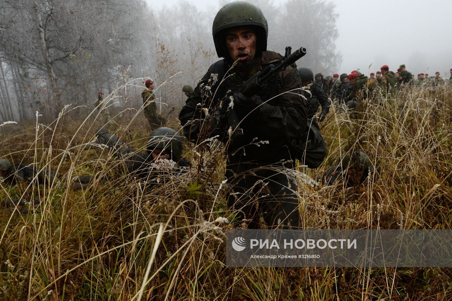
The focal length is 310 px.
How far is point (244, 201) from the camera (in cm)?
169.7
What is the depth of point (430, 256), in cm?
147.6
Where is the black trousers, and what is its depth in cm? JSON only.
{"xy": [264, 193], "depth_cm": 164.1}
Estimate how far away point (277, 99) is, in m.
1.65
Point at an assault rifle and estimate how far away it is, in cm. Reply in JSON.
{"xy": [258, 85], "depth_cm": 143.0}
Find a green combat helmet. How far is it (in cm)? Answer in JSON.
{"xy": [166, 142], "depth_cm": 235.9}
